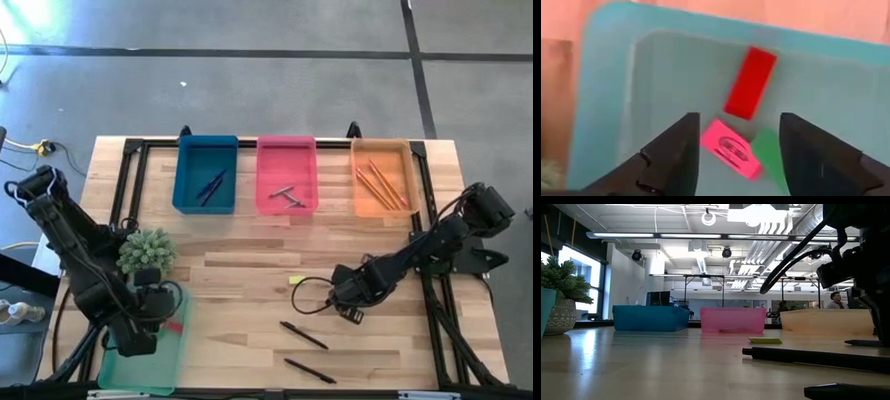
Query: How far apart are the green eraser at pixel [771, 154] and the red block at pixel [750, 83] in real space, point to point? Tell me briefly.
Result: approx 5.2 centimetres
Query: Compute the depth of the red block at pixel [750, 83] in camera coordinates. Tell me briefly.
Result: 22.4 centimetres or so.
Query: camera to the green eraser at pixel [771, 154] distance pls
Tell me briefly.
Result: It's about 22.5 centimetres away.
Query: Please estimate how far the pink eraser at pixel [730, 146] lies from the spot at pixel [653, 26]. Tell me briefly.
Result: I get 10.4 centimetres.
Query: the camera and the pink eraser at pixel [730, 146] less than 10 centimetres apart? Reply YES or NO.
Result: NO.
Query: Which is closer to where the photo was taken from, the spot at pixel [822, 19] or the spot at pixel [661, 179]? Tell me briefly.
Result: Closer: the spot at pixel [661, 179]
